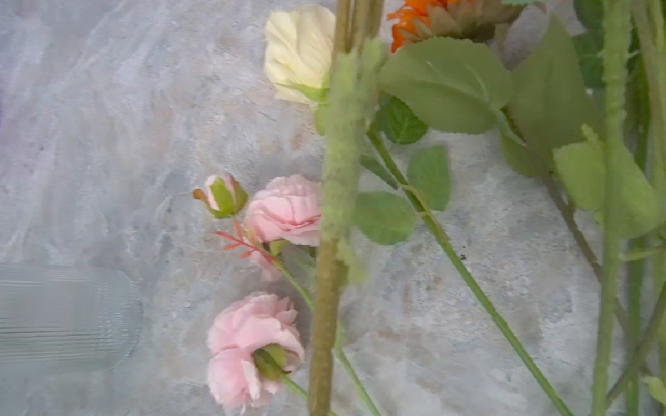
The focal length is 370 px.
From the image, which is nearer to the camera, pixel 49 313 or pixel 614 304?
pixel 614 304

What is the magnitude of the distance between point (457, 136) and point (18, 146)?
1.575ft

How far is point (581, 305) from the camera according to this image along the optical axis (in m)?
0.221

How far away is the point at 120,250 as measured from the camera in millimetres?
344

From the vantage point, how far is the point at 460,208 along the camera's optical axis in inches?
10.10

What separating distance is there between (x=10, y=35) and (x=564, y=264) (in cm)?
64.7

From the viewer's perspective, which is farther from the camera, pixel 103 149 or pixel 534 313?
pixel 103 149

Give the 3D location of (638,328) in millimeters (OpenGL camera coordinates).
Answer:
(168, -63, -209)

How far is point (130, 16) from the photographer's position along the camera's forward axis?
0.411 metres

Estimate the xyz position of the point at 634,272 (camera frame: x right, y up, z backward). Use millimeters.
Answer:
(167, -35, -215)

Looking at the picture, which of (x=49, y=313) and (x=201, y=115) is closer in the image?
(x=49, y=313)

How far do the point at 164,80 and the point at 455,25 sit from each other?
27.7 centimetres

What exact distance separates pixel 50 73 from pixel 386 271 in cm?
44.5

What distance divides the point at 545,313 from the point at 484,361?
4.5 centimetres

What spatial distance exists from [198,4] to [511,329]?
38.1 centimetres

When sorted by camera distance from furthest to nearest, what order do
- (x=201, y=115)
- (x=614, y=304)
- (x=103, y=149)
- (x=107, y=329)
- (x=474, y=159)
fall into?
(x=103, y=149)
(x=201, y=115)
(x=107, y=329)
(x=474, y=159)
(x=614, y=304)

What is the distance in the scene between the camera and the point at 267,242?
0.249 meters

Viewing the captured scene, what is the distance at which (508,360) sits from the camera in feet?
0.739

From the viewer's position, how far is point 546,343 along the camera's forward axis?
222mm

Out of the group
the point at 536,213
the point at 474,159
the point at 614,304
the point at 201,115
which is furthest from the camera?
the point at 201,115

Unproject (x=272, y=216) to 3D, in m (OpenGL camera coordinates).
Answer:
(-0.040, -0.006, -0.239)

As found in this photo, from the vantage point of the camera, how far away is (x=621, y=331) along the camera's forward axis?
0.211 m

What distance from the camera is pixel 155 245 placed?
13.08 inches
